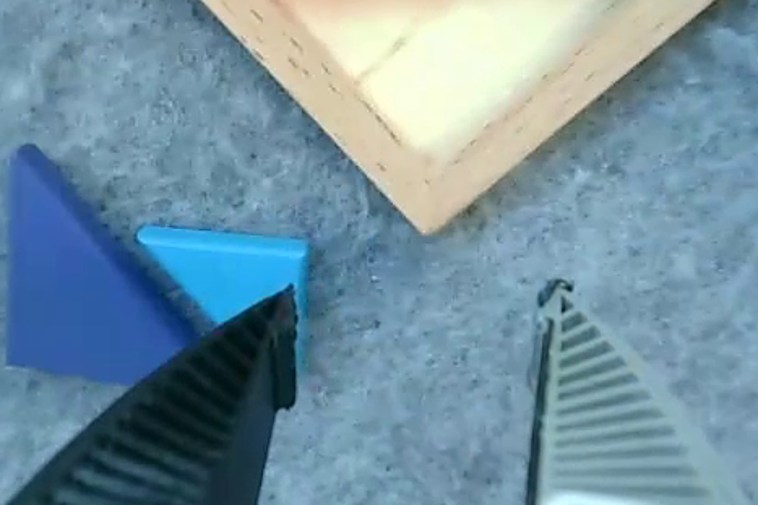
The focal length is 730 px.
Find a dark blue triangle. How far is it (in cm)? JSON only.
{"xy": [67, 291], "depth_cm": 14.8}
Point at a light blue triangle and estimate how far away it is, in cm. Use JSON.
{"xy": [229, 265], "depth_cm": 14.5}
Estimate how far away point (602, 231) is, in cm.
14.7
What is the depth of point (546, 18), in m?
0.135
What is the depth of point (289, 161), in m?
0.147
